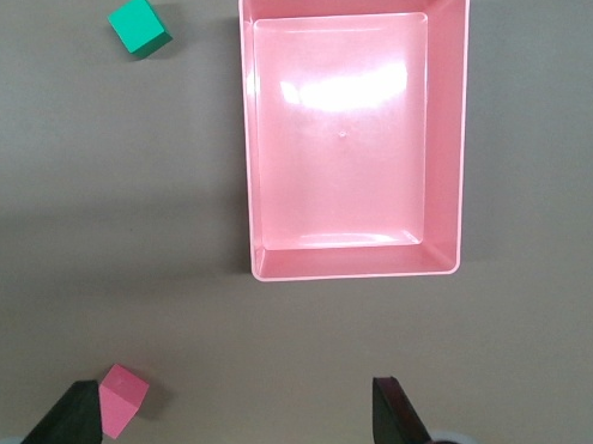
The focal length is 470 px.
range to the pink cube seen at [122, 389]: 63.2 centimetres
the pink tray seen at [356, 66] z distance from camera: 58.2 centimetres
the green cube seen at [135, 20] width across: 5.0 centimetres
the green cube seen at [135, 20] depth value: 52.9 centimetres
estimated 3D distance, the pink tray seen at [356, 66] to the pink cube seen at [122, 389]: 53.0 centimetres
